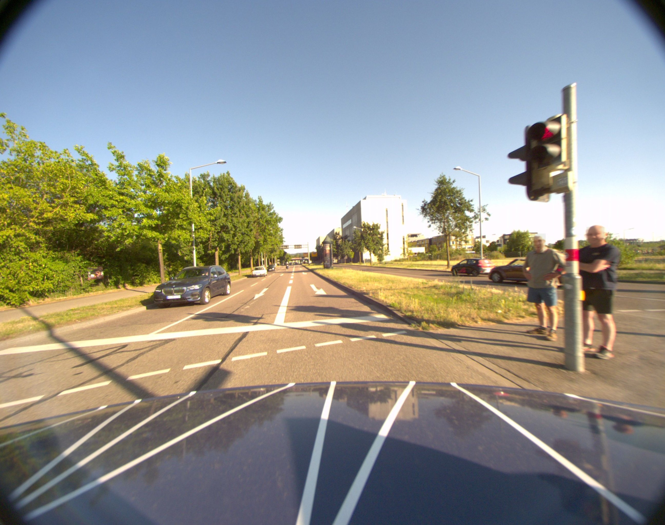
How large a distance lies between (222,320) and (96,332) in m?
3.65

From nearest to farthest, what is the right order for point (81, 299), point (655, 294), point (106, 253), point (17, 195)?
point (655, 294) → point (17, 195) → point (81, 299) → point (106, 253)

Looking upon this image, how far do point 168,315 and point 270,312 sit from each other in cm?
429

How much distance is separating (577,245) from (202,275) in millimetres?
14578

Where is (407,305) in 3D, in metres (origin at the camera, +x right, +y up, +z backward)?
(2.16, -1.17, -6.83)

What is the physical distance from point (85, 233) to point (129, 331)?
11.3 metres

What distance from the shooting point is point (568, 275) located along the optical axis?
115 inches

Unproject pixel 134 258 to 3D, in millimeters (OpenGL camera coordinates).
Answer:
(-16168, 568, -18933)

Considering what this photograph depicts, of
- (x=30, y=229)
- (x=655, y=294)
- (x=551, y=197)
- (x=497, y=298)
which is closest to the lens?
(x=551, y=197)

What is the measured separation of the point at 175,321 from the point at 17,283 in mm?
9336

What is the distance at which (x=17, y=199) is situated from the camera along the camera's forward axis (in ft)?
29.8

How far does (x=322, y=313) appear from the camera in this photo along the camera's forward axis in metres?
7.58

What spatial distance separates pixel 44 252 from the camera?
11.4m

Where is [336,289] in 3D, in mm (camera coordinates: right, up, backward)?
(126, -1328, -12504)

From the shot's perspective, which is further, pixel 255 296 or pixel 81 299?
pixel 81 299

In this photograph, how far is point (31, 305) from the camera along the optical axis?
11.5m

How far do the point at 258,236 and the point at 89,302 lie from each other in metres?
30.8

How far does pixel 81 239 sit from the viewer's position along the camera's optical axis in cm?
1471

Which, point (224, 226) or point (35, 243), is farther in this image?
point (224, 226)

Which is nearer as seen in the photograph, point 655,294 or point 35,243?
point 655,294

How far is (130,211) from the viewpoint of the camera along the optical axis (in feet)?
45.1

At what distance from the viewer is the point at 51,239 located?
1376 centimetres

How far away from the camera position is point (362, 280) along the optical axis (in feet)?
46.7
